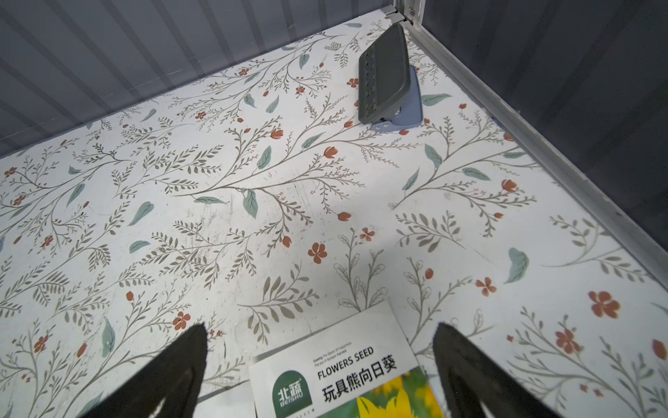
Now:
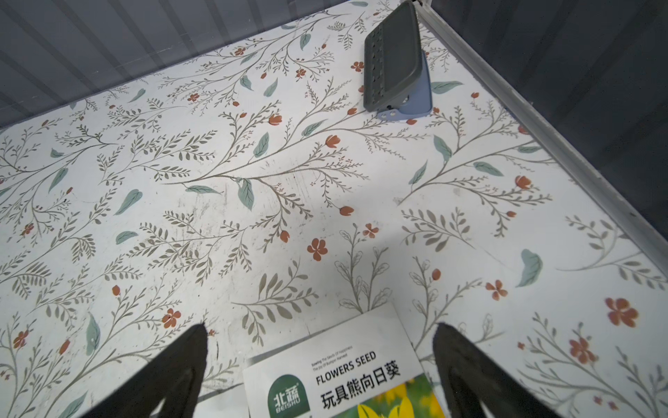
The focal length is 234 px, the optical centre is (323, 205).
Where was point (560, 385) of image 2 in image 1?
[547, 374]
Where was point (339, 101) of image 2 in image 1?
[336, 115]
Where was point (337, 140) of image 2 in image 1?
[335, 151]
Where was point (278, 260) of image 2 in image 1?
[281, 263]
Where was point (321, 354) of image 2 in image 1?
[322, 350]
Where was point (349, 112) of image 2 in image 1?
[345, 125]
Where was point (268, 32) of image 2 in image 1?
[270, 54]
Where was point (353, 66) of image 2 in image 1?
[349, 82]
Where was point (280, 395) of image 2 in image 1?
[284, 390]
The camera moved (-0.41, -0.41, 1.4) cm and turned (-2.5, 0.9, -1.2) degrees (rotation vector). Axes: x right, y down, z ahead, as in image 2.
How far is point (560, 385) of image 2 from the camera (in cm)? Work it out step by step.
In image 1: (547, 374)
Lens distortion: small, but non-square pixels can throw off triangulation
Depth by eye ≈ 13.6 cm
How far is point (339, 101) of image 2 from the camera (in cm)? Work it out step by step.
In image 1: (336, 115)
Lens distortion: small, but non-square pixels can throw off triangulation
Depth by eye ≈ 26.1 cm
